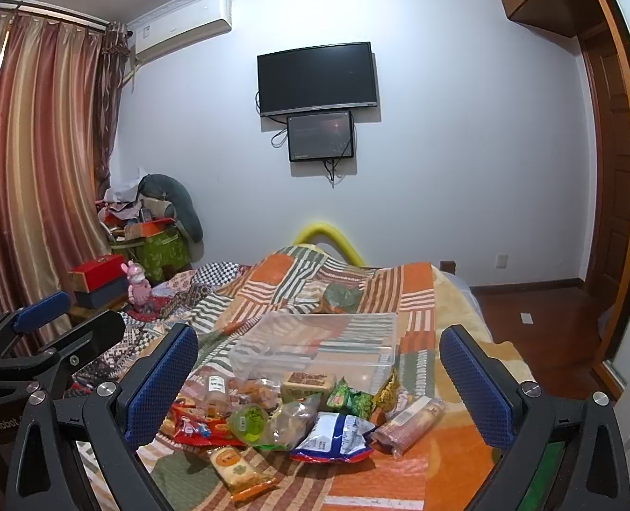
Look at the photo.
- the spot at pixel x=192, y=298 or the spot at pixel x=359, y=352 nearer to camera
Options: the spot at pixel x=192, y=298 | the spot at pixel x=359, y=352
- the spot at pixel x=359, y=352
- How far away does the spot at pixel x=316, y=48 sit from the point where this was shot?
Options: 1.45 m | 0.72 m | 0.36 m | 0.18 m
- 1.45 m
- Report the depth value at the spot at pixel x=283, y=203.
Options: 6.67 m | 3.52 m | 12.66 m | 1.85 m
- 1.85 m
